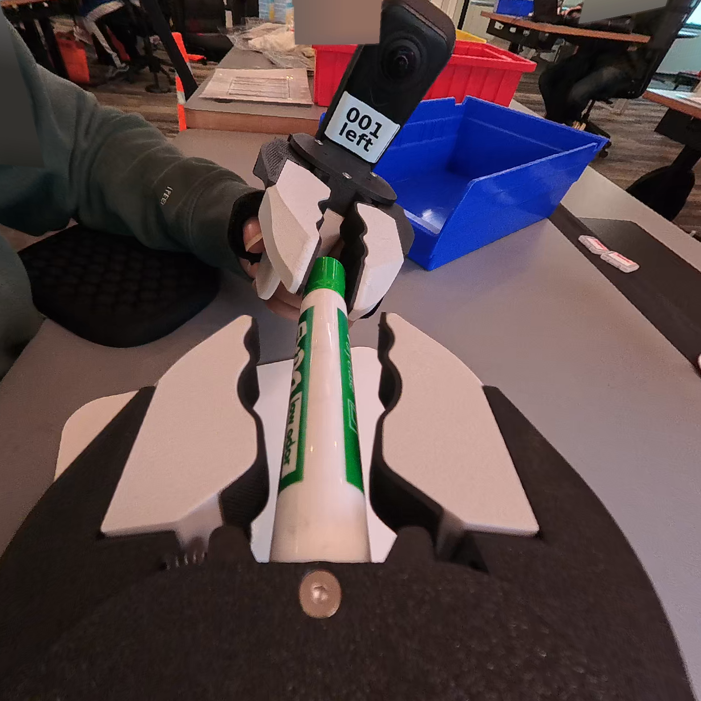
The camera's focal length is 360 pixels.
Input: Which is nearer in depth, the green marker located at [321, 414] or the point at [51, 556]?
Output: It's the point at [51, 556].
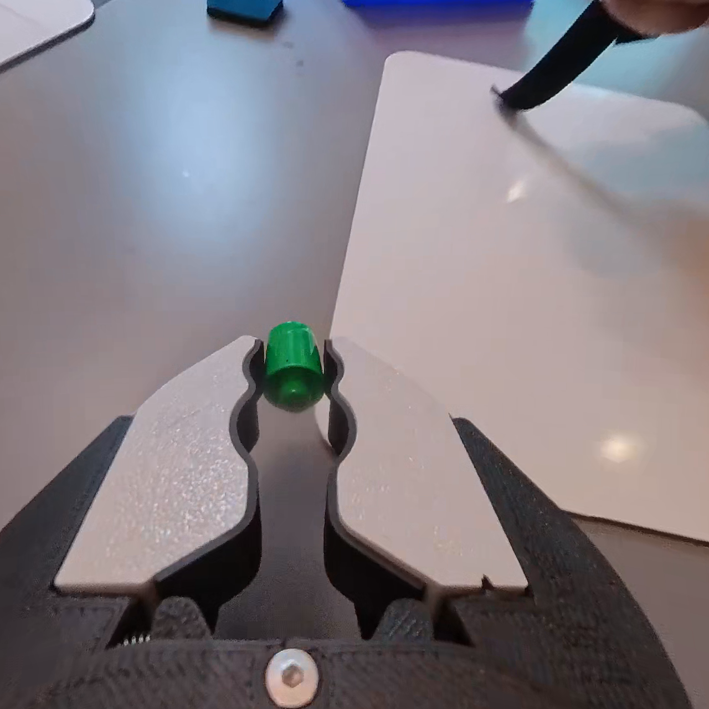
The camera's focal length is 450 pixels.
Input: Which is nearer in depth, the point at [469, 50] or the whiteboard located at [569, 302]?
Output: It's the whiteboard located at [569, 302].
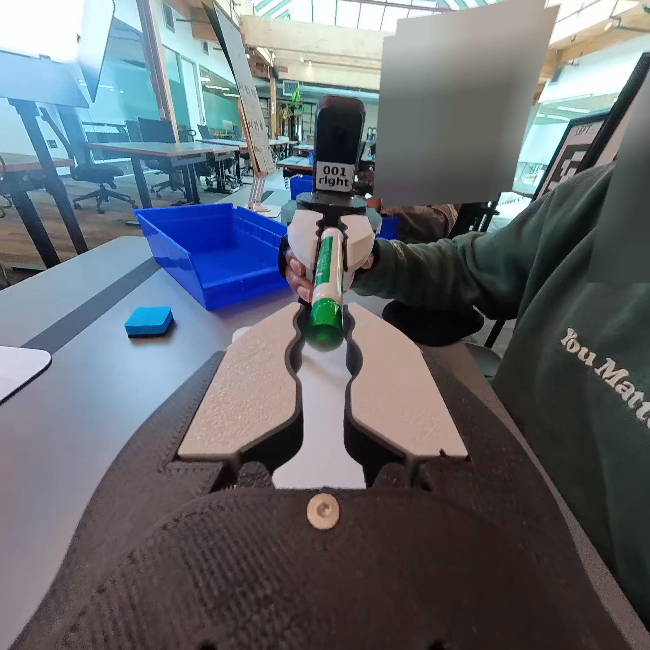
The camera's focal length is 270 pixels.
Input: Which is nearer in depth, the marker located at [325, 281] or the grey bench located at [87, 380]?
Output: It's the marker.
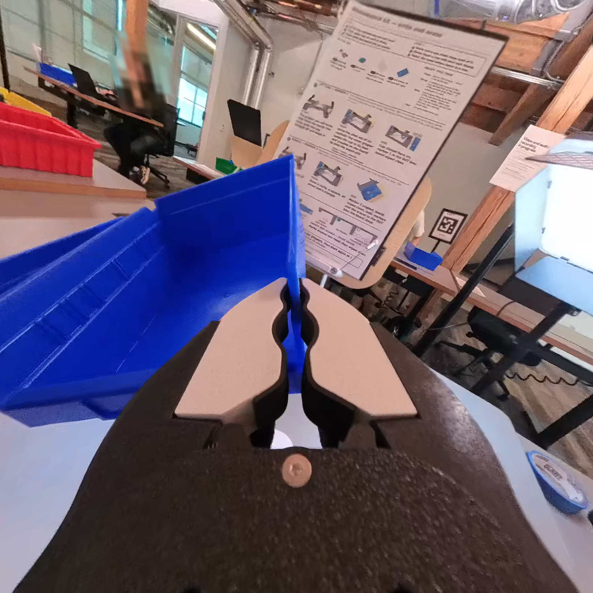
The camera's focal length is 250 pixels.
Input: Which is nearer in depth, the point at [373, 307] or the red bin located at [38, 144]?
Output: It's the red bin located at [38, 144].
